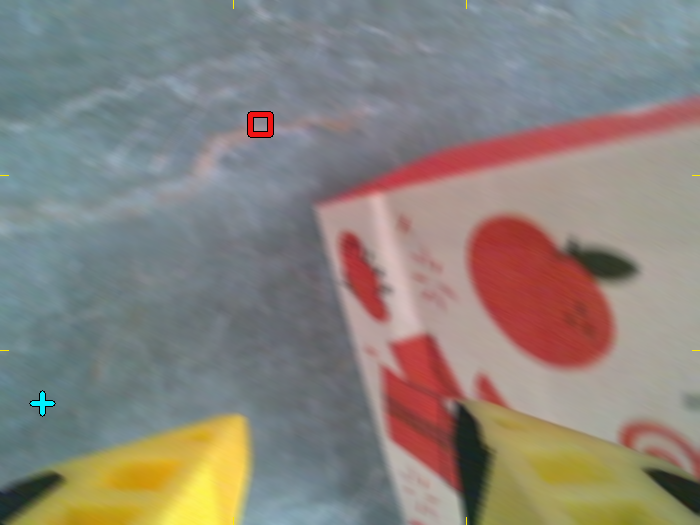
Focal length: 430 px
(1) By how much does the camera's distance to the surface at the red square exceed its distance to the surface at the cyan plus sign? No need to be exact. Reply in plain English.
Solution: The front-to-back separation from the surface at the cyan plus sign back to the surface at the red square is 33 mm.
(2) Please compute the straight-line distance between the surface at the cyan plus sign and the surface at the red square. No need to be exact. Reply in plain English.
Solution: Straight-line distance, the surface at the cyan plus sign to the surface at the red square: 129 mm.
